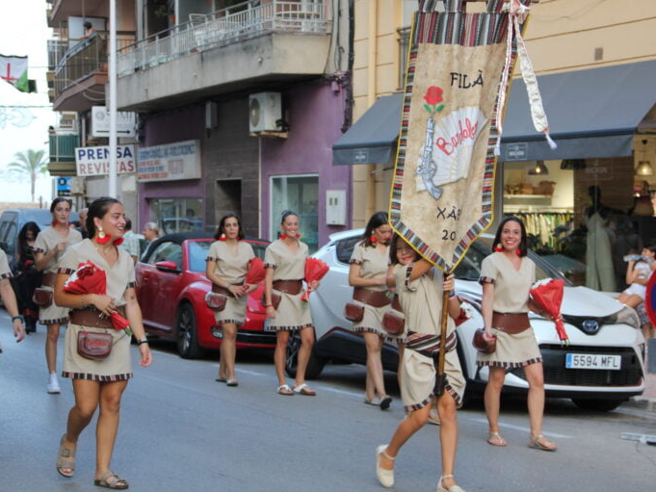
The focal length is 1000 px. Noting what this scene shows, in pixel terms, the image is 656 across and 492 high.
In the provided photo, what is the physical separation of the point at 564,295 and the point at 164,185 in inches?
783

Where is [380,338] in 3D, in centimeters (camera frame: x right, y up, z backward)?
(50, -88, -949)

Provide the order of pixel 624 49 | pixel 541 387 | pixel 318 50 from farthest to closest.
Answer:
pixel 318 50 > pixel 624 49 > pixel 541 387

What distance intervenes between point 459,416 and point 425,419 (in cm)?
306

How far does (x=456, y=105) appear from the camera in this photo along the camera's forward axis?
598 centimetres

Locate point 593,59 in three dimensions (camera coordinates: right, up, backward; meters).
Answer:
(3.85, 2.70, -14.42)

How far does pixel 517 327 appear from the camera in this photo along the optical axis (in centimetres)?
777

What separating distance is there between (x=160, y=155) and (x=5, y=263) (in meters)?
20.5

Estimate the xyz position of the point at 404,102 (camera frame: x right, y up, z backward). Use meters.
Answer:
(0.46, 0.87, -6.03)

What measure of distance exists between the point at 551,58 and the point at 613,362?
7406 mm

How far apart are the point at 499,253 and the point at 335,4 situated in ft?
41.5

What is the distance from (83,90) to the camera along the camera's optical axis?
1223 inches

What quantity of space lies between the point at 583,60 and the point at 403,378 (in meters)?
9.59

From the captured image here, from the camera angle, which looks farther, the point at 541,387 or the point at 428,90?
the point at 541,387

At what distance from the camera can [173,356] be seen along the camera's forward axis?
13582mm

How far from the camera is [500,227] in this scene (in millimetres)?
7774

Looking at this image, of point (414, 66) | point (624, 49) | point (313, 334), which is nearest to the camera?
point (414, 66)

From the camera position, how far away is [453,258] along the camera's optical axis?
604cm

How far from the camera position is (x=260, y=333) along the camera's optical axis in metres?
12.8

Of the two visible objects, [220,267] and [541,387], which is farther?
[220,267]

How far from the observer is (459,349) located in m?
9.01

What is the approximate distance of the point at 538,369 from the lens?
7.69 m

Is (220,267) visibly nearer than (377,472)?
No
